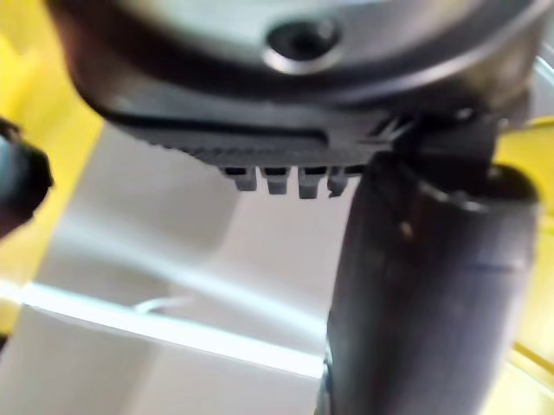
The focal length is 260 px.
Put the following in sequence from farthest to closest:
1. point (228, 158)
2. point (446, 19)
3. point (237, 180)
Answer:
point (237, 180)
point (228, 158)
point (446, 19)

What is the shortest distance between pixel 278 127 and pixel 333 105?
0.038 ft

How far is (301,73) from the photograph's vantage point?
0.146 ft

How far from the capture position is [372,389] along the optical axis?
60 mm

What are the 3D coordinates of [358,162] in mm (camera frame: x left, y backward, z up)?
(-19, -72, 16)

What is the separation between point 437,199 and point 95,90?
0.214 ft

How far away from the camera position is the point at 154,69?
0.045 m

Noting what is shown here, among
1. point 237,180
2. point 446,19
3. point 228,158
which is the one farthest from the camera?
point 237,180

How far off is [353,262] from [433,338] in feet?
0.073

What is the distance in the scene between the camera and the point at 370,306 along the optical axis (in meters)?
0.057

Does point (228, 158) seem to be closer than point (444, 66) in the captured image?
No

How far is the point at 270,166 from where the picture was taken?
82 mm

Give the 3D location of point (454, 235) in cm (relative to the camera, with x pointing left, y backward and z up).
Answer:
(-2.7, -4.2, -0.2)

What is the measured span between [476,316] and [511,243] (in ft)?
0.046

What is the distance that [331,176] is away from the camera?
11.2cm

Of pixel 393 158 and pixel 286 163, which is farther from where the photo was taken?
pixel 286 163

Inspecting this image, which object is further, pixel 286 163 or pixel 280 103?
pixel 286 163

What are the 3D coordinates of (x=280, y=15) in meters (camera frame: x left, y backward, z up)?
(0.001, -0.040, 0.032)

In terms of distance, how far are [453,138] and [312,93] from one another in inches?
1.08

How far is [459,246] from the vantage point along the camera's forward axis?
42mm

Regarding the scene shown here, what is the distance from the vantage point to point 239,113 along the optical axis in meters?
0.049

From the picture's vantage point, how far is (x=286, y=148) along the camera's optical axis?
0.059 m
